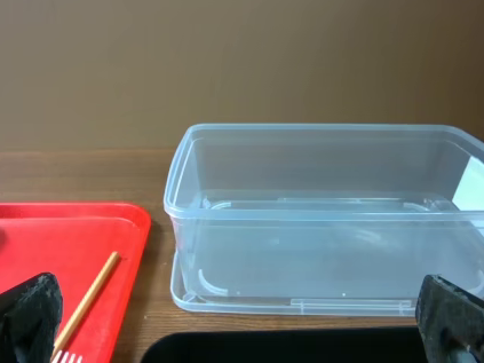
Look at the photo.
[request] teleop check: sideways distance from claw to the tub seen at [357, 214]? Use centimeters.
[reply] 8.6 right
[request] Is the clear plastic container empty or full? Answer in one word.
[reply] Empty
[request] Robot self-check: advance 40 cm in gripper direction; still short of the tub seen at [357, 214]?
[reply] no
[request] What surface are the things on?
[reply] They are on a brown wooden surface.
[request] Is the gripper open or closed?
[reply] The gripper is open, with its fingers wide apart.
